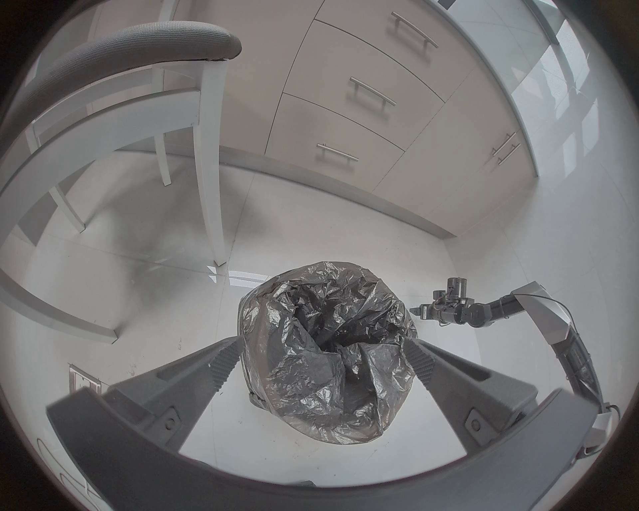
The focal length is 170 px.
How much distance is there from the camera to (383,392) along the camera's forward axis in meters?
0.17

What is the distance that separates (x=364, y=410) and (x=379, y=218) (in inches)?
32.44

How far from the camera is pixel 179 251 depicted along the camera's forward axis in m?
0.38

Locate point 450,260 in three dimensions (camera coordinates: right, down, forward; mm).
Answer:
(910, 31, 1012)

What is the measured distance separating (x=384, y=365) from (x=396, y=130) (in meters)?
0.64

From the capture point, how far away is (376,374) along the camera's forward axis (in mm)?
188

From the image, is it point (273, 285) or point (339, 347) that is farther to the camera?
point (339, 347)

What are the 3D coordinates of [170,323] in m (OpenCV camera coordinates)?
(-0.331, 0.150, 0.295)

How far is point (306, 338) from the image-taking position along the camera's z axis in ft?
0.57

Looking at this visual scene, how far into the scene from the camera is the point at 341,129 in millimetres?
467

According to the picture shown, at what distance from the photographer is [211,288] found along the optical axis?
376mm

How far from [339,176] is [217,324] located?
628 millimetres

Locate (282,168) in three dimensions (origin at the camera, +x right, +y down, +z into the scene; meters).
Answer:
(-0.149, -0.353, 0.640)

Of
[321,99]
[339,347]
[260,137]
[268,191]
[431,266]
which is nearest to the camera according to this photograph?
[339,347]

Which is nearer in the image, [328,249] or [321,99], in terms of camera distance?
[321,99]

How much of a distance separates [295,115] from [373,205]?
1.831ft

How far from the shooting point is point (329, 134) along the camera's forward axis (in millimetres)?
484

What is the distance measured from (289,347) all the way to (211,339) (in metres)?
0.28

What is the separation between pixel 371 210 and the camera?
848 millimetres

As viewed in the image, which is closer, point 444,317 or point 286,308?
point 286,308

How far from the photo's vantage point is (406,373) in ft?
0.66

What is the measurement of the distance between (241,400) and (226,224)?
1.527 feet

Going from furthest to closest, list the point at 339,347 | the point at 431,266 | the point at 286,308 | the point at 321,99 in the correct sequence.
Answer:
1. the point at 431,266
2. the point at 321,99
3. the point at 339,347
4. the point at 286,308
